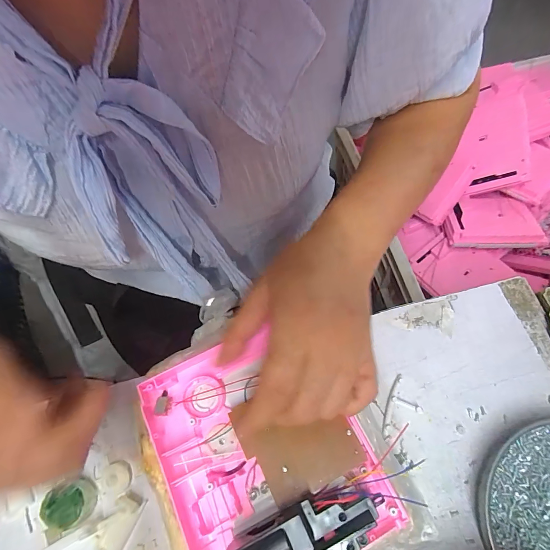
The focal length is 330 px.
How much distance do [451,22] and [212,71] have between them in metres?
0.161

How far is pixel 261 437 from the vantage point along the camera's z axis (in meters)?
0.224

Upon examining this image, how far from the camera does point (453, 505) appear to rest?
21.9cm

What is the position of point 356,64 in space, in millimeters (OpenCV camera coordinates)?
(56, -139, 231)

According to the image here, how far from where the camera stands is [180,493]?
21.5 centimetres

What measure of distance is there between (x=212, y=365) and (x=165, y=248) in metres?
0.097

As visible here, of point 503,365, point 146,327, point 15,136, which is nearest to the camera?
point 15,136

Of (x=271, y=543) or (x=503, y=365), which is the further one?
(x=503, y=365)

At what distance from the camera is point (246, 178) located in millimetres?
243

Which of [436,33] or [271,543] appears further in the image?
[436,33]

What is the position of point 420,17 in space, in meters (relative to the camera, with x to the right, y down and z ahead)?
(0.091, -0.157, 0.212)

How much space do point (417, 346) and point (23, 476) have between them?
0.273 metres

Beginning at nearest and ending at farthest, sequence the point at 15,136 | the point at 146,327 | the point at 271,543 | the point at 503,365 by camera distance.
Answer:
the point at 271,543, the point at 15,136, the point at 503,365, the point at 146,327

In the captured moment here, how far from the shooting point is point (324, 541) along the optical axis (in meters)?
0.182

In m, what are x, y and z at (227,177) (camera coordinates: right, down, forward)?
(-0.032, -0.066, 0.237)

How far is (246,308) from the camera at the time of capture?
223 mm

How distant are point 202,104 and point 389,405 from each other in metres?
0.251

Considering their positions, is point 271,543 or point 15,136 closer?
point 271,543

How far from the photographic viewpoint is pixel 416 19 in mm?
212

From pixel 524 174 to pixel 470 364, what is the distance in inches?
19.31

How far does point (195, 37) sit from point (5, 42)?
0.080 meters

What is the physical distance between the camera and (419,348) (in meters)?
0.276

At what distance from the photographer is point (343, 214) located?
231 mm
